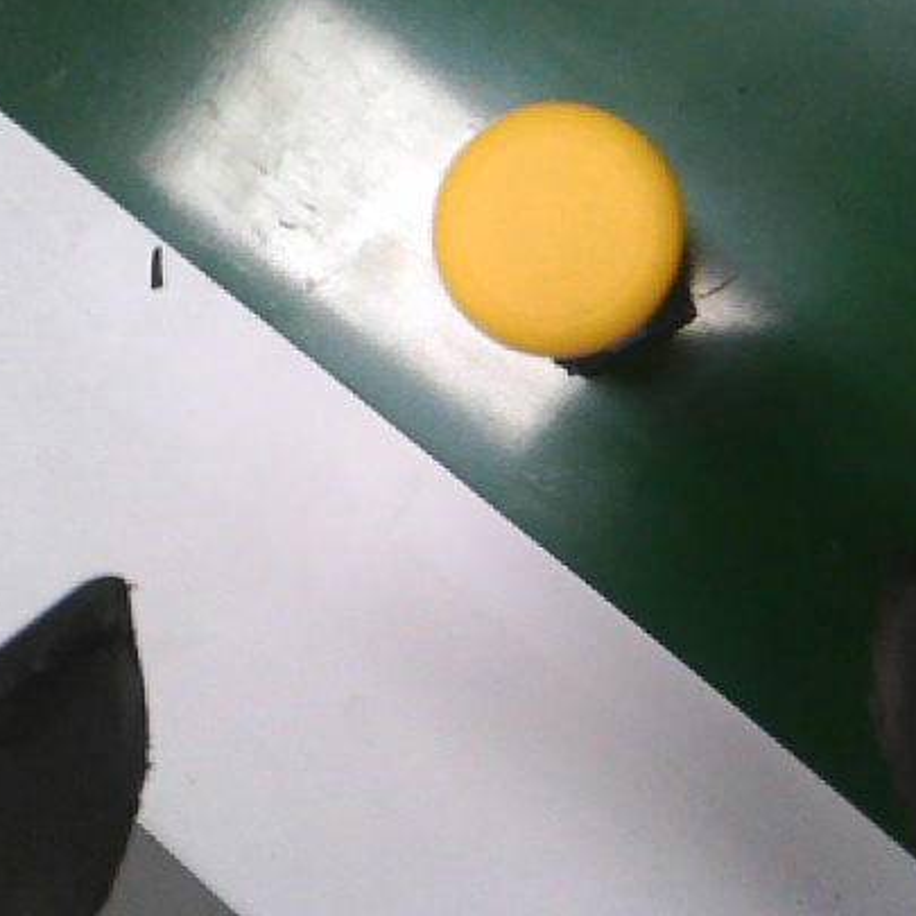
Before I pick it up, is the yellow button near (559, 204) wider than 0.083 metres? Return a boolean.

False

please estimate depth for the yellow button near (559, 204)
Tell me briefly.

The yellow button near (559, 204) lies at roughly 0.155 metres from the camera.

